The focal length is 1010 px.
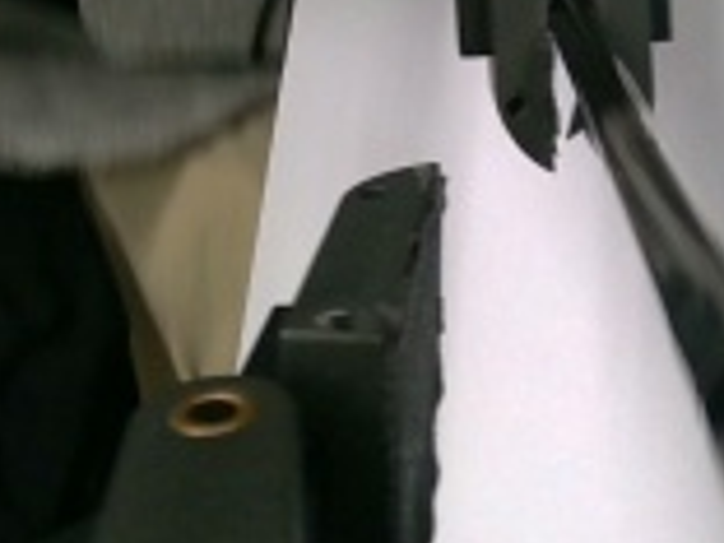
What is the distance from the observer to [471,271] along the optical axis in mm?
252

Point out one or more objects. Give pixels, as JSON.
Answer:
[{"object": "rod", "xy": [665, 234]}]

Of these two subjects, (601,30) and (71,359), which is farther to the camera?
(71,359)

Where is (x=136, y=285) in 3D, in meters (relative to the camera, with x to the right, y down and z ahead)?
(-0.076, 0.004, 0.365)

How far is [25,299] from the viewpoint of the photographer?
0.359 meters

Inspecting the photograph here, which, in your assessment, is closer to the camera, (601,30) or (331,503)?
(331,503)

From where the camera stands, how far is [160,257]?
36.7 centimetres

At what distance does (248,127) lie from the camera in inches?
15.44

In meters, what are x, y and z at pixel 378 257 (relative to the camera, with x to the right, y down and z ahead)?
(0.002, -0.001, 0.083)

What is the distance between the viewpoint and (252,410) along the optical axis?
0.239ft

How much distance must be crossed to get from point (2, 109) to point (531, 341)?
224 millimetres

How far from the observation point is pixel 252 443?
6.9cm

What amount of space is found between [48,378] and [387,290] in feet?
0.965

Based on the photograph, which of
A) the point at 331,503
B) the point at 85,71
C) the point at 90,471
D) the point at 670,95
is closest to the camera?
the point at 331,503

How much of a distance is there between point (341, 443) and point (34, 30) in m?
0.393

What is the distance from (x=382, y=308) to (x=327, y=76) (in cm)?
21.4

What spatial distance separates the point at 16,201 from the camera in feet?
1.212

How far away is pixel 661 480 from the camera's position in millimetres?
224
